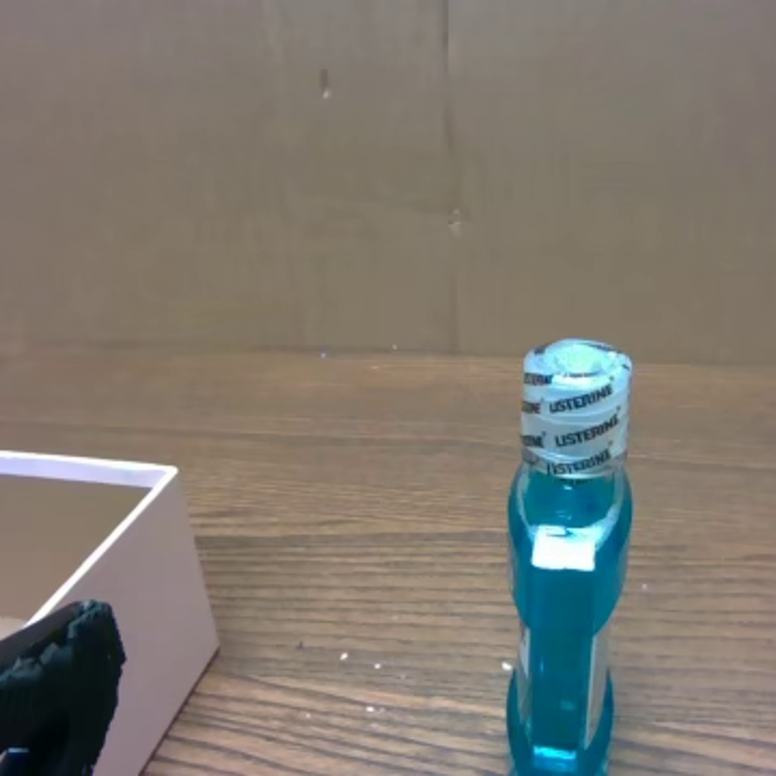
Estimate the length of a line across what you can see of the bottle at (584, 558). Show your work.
Real size ~ 3.4 cm
Edges: (509, 557), (625, 559)
Apparent size = sqrt((625 - 509)**2 + (559 - 557)**2) = 116 px
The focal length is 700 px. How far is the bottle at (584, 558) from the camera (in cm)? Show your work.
Depth = focal length * real size / apparent size = 700 * 3.4 / 116 = 20.5 cm
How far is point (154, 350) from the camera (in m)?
0.676
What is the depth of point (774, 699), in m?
0.297
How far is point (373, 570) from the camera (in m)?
0.383
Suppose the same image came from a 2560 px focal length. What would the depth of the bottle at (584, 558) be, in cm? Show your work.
Depth = focal length * real size / apparent size = 2560 * 3.4 / 116 = 75.0 cm
